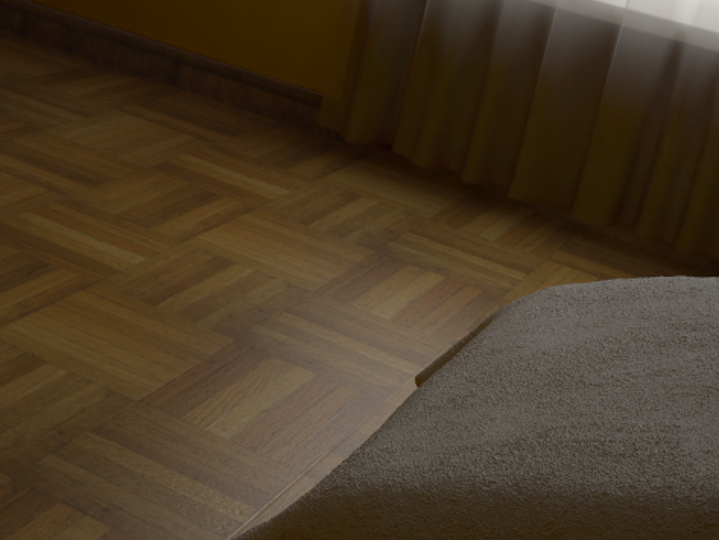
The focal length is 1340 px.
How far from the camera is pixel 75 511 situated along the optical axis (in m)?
1.59

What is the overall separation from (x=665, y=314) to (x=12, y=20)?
252 cm

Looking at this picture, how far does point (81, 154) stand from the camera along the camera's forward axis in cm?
270

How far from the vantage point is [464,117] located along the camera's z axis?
290 cm

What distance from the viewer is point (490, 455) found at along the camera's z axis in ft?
3.43

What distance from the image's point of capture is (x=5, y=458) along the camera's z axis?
1661 mm

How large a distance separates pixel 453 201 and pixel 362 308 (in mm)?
667

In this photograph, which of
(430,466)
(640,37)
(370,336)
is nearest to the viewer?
(430,466)

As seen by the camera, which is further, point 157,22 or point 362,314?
point 157,22

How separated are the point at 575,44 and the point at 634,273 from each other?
0.48m

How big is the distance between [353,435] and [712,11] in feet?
4.04

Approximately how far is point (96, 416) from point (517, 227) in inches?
49.1

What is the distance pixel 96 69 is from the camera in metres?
3.28

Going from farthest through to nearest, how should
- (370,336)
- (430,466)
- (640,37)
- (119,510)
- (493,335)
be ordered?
(640,37), (370,336), (119,510), (493,335), (430,466)

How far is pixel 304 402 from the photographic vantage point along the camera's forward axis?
1940 mm

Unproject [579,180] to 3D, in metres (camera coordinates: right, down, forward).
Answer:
(0.46, -0.19, 2.79)

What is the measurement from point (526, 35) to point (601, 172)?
324 mm

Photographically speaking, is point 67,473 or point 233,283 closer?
point 67,473

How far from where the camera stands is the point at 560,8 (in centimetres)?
269

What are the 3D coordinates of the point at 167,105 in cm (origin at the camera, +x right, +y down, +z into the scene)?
(-45, -38, 312)

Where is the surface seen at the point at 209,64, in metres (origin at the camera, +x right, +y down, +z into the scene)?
(-0.36, -0.50, 3.21)

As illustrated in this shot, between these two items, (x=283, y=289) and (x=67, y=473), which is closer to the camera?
(x=67, y=473)

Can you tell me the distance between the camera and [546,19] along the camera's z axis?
2760mm
